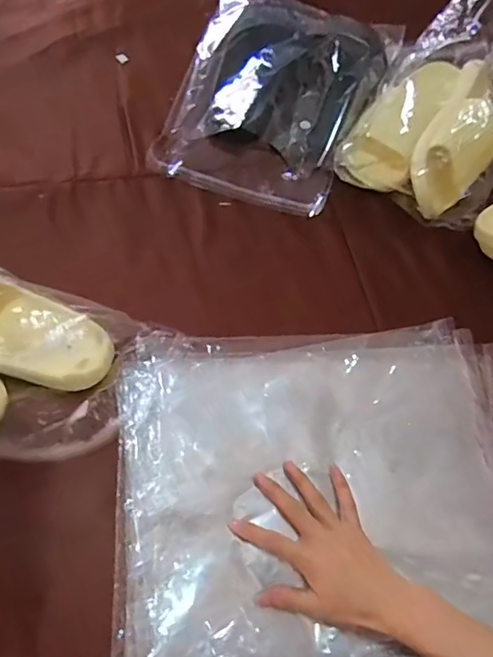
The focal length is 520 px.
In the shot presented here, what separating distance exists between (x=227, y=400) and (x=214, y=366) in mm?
40

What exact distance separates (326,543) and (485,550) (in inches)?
6.61

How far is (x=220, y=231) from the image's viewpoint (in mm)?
662

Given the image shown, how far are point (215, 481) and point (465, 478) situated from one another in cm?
26.6

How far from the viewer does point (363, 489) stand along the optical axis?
1.799ft

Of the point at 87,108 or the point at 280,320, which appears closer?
the point at 280,320

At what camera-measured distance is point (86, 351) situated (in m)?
0.54

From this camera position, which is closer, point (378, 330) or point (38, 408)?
point (38, 408)

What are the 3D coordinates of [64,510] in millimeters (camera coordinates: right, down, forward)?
(-191, 190, 527)

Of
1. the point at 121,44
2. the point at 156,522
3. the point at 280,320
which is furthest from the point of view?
the point at 121,44

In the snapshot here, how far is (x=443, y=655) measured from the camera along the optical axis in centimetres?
40.2

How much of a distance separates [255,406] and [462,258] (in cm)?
33.8

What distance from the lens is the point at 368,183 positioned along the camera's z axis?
2.263ft

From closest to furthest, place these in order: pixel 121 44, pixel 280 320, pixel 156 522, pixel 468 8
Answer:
pixel 156 522
pixel 280 320
pixel 468 8
pixel 121 44

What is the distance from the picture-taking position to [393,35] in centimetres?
84.3

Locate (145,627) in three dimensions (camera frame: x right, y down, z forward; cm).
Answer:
(-9.3, 27.4, 45.8)

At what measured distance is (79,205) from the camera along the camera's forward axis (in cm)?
65.7

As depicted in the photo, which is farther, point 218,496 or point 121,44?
point 121,44

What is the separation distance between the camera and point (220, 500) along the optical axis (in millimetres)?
525

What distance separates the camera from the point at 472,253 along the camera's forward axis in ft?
2.23

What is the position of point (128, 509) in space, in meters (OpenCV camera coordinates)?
(-0.117, 0.179, 0.501)

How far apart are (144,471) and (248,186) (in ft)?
1.35

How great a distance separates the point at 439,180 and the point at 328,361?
265 mm
